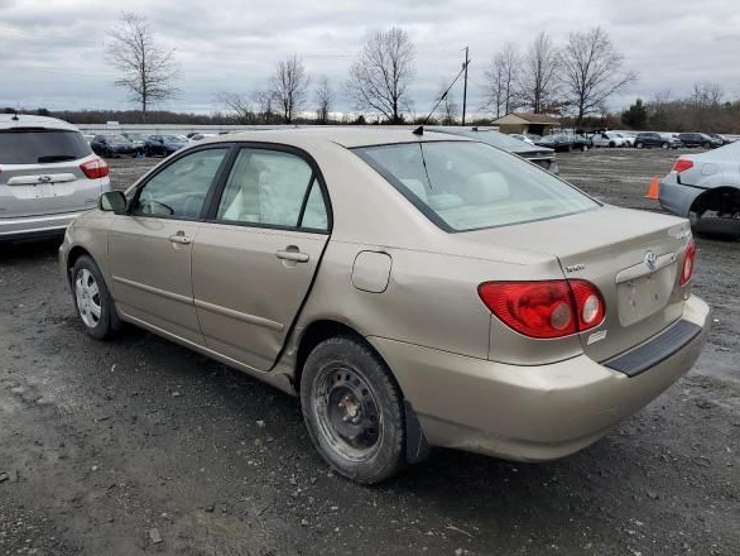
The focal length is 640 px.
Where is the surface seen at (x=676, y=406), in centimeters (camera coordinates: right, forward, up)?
(180, 380, -75)

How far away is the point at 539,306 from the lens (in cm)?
232

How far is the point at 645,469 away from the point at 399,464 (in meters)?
1.26

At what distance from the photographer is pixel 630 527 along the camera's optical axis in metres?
2.69

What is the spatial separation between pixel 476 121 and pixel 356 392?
80665 millimetres

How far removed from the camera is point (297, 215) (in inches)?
125

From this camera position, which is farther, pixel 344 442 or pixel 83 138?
pixel 83 138

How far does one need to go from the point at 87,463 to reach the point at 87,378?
1186 mm

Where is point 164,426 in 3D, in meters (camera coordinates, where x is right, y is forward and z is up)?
(-1.16, 3.60, -0.84)

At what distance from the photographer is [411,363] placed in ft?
8.41

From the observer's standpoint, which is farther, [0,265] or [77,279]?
[0,265]

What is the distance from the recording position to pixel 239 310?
3.35 metres

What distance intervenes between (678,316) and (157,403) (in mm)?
2932

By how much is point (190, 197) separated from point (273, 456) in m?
1.64

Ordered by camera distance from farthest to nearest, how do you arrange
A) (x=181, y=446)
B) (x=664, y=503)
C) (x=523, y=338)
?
(x=181, y=446)
(x=664, y=503)
(x=523, y=338)

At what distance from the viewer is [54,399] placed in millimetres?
3929

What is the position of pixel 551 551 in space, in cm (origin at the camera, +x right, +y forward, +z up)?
(71, 254, -107)

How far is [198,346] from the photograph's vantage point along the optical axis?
150 inches

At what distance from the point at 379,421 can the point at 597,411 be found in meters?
0.92

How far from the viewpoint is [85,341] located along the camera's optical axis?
4940 millimetres

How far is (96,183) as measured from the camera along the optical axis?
25.5ft

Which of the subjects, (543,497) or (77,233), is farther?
(77,233)

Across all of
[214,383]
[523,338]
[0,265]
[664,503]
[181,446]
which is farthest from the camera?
[0,265]
